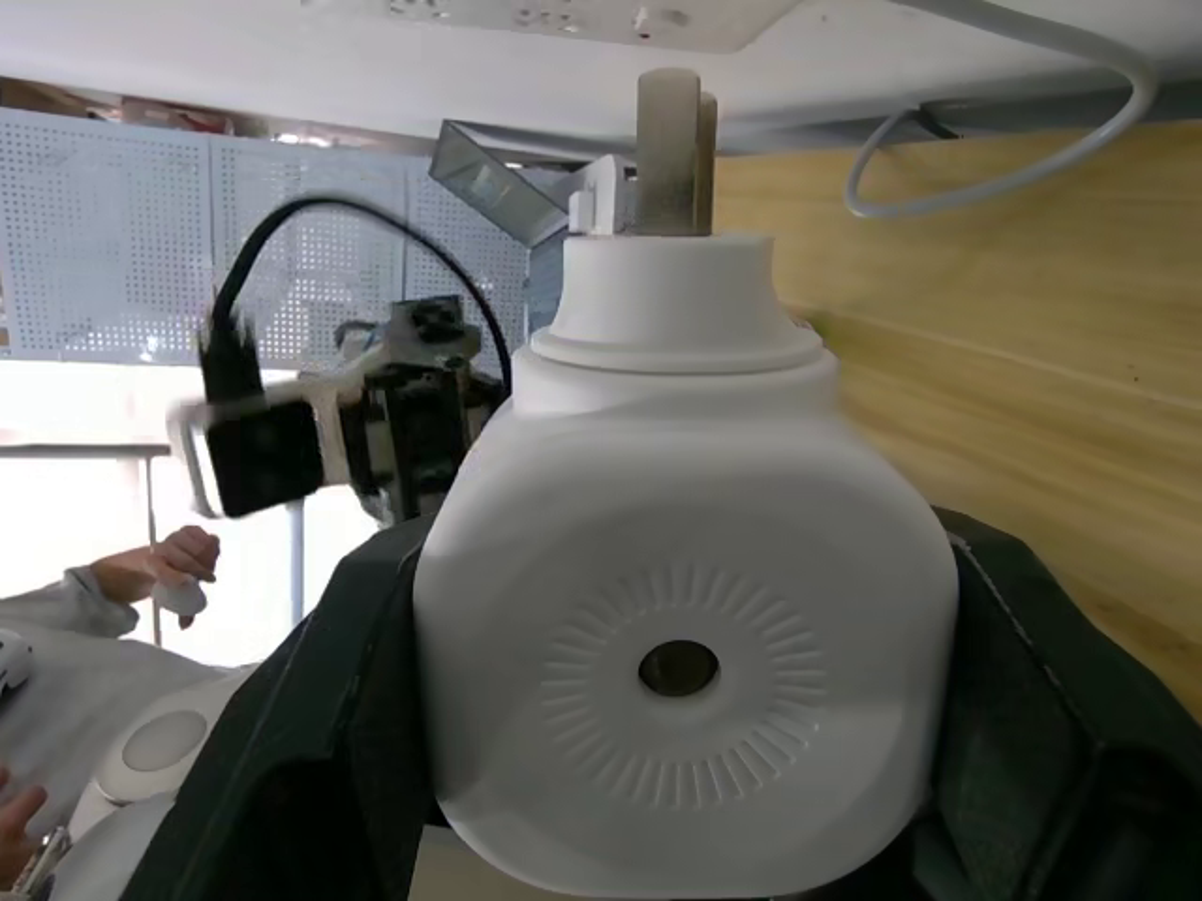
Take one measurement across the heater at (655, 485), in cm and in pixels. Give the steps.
Real span ≈ 4.4 cm
Endpoints: (455, 485), (906, 485)
Span in pixels = 906 − 455 = 451 px
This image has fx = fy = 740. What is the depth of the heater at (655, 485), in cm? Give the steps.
Depth = focal length × real span ÷ span in pixels = 740 × 4.4 ÷ 451 = 7.2 cm
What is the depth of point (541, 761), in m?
0.078
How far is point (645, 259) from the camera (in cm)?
7.0
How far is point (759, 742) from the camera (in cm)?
7.8
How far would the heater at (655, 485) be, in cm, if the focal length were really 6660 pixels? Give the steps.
Depth = focal length × real span ÷ span in pixels = 6660 × 4.4 ÷ 451 = 65.0 cm
